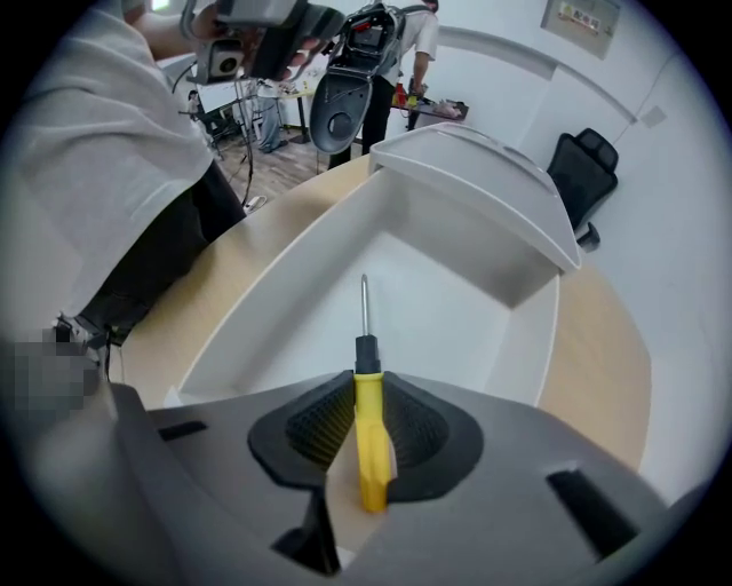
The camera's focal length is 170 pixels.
**How far do you reckon the spot at pixel x=209, y=351 is from the screwdriver seen at x=370, y=425 (inches)? Just the number.**
4.2

**What's the depth to the spot at pixel x=268, y=298 (inches)? Just the number.**
3.9

**What's the camera's distance to the spot at pixel x=209, y=351 (inches)? Just the number.**
2.9

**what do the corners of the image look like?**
black, from the round fisheye view

**From this vantage point, how far off is the screwdriver seen at x=370, y=425 (inches)? Just the number.**
3.7

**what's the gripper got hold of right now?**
it's holding a screwdriver with a yellow handle.

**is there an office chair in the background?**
yes, a black one

